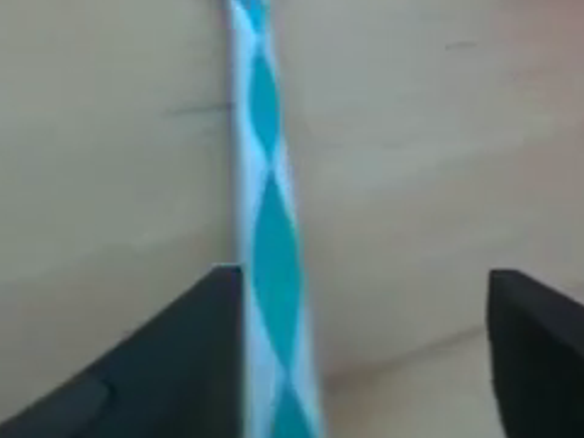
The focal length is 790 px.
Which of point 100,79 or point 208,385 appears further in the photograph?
point 100,79

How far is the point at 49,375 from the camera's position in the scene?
0.437 ft

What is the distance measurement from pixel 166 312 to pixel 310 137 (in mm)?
67

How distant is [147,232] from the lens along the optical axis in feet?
0.46

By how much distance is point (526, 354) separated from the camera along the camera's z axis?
91 millimetres

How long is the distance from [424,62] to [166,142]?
0.05m

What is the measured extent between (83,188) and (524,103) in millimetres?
88

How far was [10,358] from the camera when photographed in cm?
13.3

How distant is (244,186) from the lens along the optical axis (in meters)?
0.14

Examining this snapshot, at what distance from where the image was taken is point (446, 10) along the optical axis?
160 millimetres

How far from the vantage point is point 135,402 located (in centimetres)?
6.9

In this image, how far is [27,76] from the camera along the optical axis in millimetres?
145

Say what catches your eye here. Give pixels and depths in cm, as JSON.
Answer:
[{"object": "blue-and-white striped handle", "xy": [268, 215], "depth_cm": 14.3}]

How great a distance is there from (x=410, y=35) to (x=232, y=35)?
0.04 m

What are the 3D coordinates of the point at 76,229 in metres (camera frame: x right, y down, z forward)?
(-0.038, 0.002, 0.139)

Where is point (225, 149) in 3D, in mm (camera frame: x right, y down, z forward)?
(-12, -13, 147)

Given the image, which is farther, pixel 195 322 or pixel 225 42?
pixel 225 42

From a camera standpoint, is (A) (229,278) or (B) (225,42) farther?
(B) (225,42)
